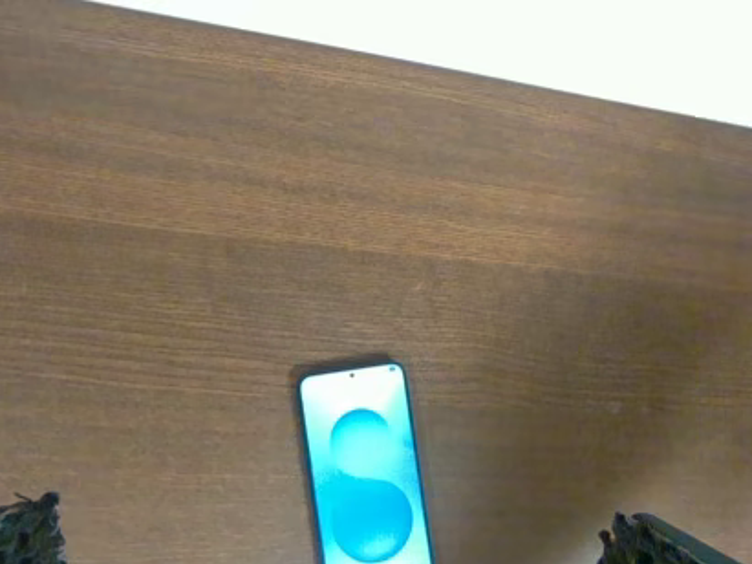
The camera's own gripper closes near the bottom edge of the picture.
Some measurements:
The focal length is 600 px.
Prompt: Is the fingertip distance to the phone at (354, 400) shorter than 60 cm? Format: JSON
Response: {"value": true}

